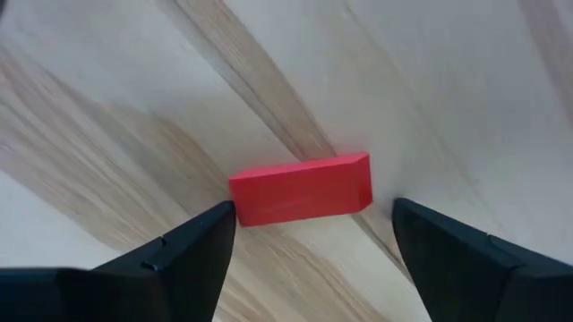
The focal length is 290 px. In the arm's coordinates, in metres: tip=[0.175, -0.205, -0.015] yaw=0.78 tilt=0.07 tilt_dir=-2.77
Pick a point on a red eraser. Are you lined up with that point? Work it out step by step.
Red eraser: at (320, 188)
Going straight down, the gripper lands at: (315, 214)
Gap right in the picture ≈ 0.001 m
Gap up in the picture ≈ 0.016 m
Picture right, in the arm's axes = (cos(yaw), sin(yaw)) = (cos(0.78), sin(0.78)) = (0.711, 0.703)
Picture up, in the arm's axes = (-sin(yaw), cos(yaw)) = (-0.703, 0.711)
Move = gap right · picture right + gap up · picture up = 0.001 · (0.711, 0.703) + 0.016 · (-0.703, 0.711) = (-0.011, 0.012) m
New position = tip + move = (0.175, -0.205) + (-0.011, 0.012) = (0.164, -0.193) m
Length of the move = √((-0.011)² + 0.012²) = 0.016 m
Lined up (within 0.02 m)? 0.016 < 0.02, so yes
